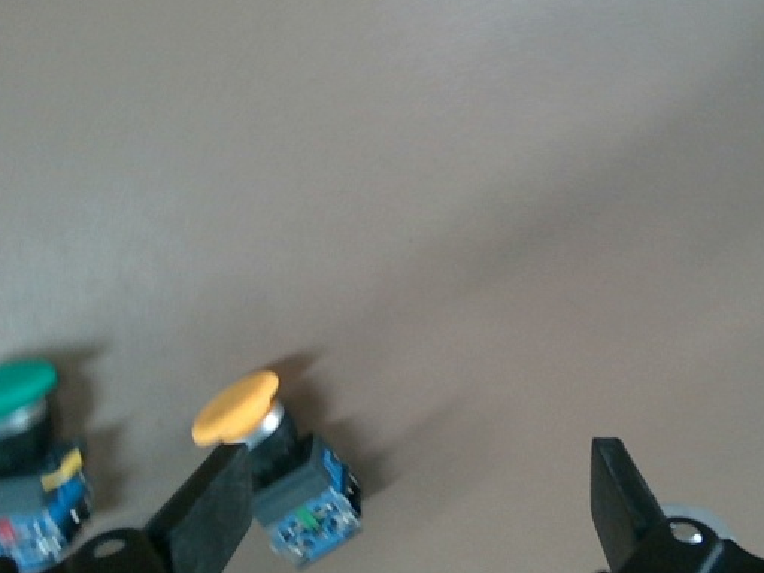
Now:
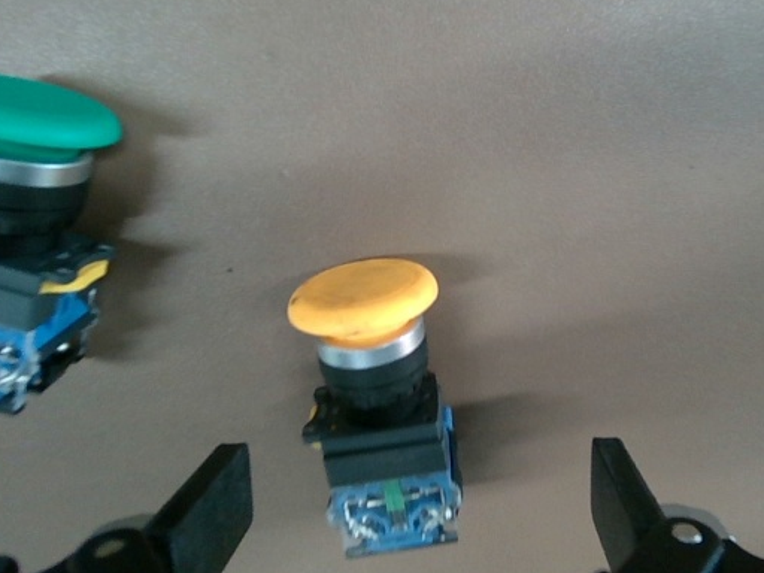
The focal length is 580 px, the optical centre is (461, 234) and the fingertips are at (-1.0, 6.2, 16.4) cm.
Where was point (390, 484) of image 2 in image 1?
[299, 511]
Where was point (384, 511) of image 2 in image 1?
[306, 530]
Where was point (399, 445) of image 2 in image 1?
[292, 484]
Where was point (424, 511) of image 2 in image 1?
[331, 519]
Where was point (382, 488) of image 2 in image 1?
[296, 515]
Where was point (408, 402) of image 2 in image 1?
[288, 457]
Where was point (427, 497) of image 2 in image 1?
[330, 510]
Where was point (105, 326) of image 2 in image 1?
[97, 490]
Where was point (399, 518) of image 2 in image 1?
[317, 530]
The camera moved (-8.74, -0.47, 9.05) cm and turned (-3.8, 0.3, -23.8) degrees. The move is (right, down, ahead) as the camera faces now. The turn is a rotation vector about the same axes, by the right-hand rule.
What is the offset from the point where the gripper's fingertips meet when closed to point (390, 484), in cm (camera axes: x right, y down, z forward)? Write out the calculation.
In image 1: (299, 511)
Lens distortion: small
With the camera's turn undone = (299, 511) rotated by (3.8, -0.3, 23.8) degrees = (212, 380)
Disparity in x = 212 - 390 = -178 px
Pixels from centre = 212 - 461 = -249 px
Depth = (focal length * move right - pixels from centre * move ahead) / disparity = (580 * (-8.74) - (-249) * 9.05) / (-178) = (-5069.2 - (-2253.45)) / (-178) = -2815.75 / (-178) = 15.8 cm
Right of the camera = (x - centre x) * depth / focal length = (390 - 461) * 15.8 / 580 = -1.9 cm
Down from the camera = (y - centre y) * depth / focal length = (484 - 234) * 15.8 / 580 = 6.8 cm
From the fingertips = (right, down, depth) - fingertips = (-1.9, 6.8, 15.8) - (-1.0, 6.2, 16.4) = (-0.9, 0.6, -0.6) cm
Between the fingers? yes
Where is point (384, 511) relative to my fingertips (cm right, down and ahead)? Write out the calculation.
In image 1: (306, 530)
Lens distortion: small
With the camera's turn undone = (306, 530) rotated by (3.8, -0.3, 23.8) degrees = (211, 400)
Disparity in x = 211 - 384 = -173 px
Pixels from centre = 211 - 461 = -250 px
Depth = (focal length * move right - pixels from centre * move ahead) / disparity = (580 * (-8.74) - (-250) * 9.05) / (-173) = (-5069.2 - (-2262.5)) / (-173) = -2806.7 / (-173) = 16.2 cm
Right of the camera = (x - centre x) * depth / focal length = (384 - 461) * 16.2 / 580 = -2.2 cm
Down from the camera = (y - centre y) * depth / focal length = (511 - 234) * 16.2 / 580 = 7.7 cm
From the fingertips = (right, down, depth) - fingertips = (-2.2, 7.7, 16.2) - (-1.0, 6.2, 16.4) = (-1.2, 1.5, -0.2) cm
Between the fingers? maybe
